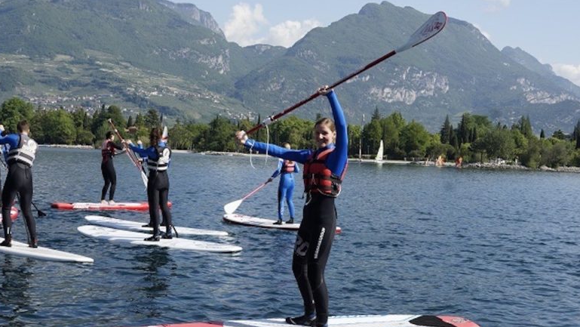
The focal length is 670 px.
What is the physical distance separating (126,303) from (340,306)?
452 cm

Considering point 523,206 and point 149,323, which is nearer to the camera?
point 149,323

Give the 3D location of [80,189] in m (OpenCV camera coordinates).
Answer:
(-14.60, 1.85, 47.43)

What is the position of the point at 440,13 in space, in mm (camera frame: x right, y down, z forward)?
(2607, -2593, 11548)

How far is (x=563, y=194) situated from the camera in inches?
3025

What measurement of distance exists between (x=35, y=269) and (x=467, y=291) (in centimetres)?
1070

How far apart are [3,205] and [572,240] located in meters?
24.4

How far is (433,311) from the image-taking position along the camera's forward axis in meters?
14.7

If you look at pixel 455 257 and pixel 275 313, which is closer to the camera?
pixel 275 313

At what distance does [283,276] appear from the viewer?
17.4 m

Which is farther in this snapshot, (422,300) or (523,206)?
(523,206)

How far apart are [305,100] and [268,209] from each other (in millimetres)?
28720

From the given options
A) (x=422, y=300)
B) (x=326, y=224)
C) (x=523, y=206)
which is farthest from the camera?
(x=523, y=206)

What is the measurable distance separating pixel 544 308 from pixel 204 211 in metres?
22.7

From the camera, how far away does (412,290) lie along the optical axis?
54.9 ft

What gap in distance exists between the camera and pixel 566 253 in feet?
84.1

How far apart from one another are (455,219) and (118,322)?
2927 centimetres

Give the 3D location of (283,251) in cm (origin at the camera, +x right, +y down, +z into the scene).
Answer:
(-22, 281, 2152)

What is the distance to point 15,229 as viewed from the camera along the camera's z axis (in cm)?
2310

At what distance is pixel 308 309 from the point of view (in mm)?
11253

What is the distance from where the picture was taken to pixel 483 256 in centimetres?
2380

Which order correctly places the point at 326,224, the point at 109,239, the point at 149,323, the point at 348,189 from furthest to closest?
the point at 348,189 → the point at 109,239 → the point at 149,323 → the point at 326,224

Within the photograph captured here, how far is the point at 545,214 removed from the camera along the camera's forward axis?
4540cm
